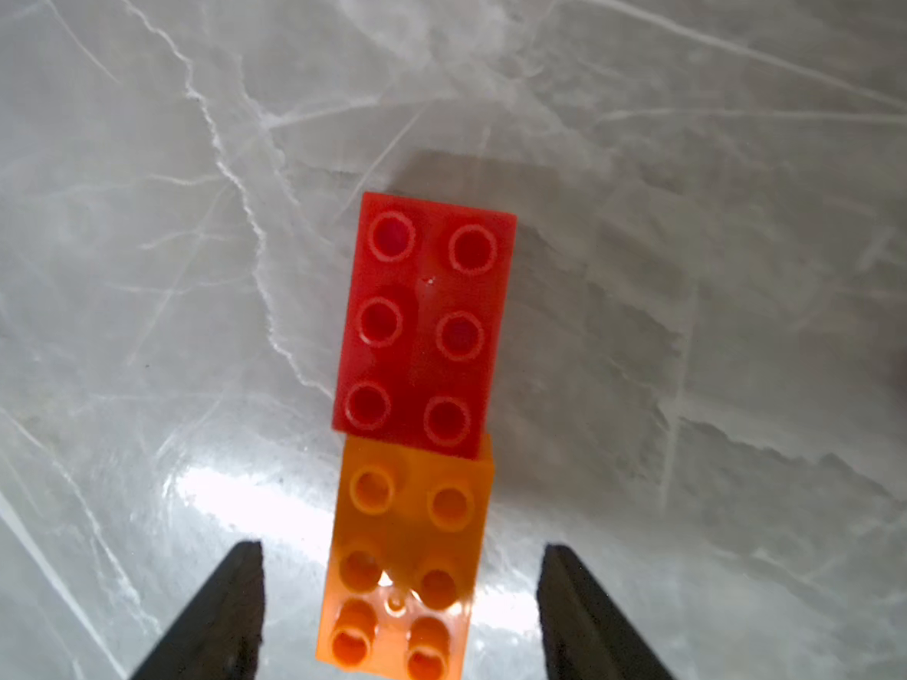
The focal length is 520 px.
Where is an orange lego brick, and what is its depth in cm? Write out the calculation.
Position in the image: (413, 496)
Edge pixels: (385, 676), (421, 450)
Size in pixels = √((421 - 385)² + (676 - 450)²) = 229 px
True size ≈ 4.7 cm
Distance = focal length · true size / size in pixels = 520 · 4.7 / 229 = 10.7 cm
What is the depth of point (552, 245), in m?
0.121
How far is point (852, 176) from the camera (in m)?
0.113
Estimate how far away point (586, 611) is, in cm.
7.5
